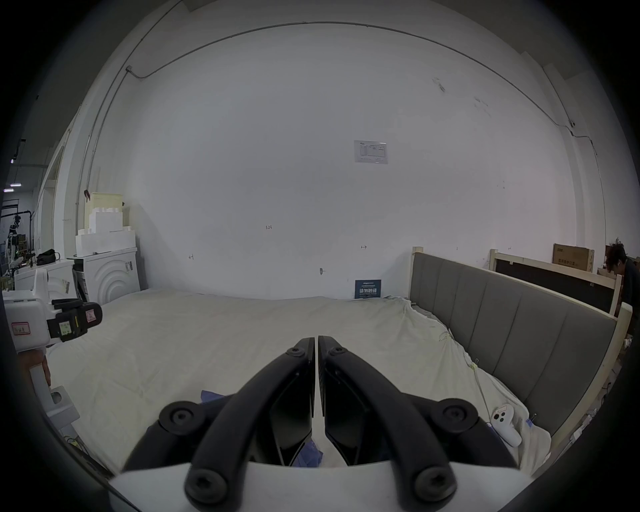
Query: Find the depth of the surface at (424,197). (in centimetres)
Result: Approximately 115 centimetres
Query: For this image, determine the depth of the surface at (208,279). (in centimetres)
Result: Approximately 124 centimetres
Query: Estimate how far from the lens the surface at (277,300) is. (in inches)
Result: Approximately 49 inches
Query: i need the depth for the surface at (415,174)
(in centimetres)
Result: Approximately 112 centimetres
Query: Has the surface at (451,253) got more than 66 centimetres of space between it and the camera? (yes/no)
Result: Yes
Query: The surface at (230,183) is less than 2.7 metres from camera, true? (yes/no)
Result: Yes
